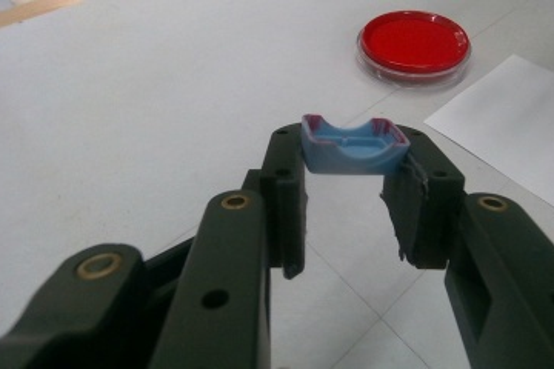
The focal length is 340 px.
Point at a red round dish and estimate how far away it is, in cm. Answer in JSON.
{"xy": [413, 42], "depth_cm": 23.9}
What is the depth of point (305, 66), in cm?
24.5
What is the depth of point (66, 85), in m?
0.240
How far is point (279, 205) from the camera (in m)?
0.076
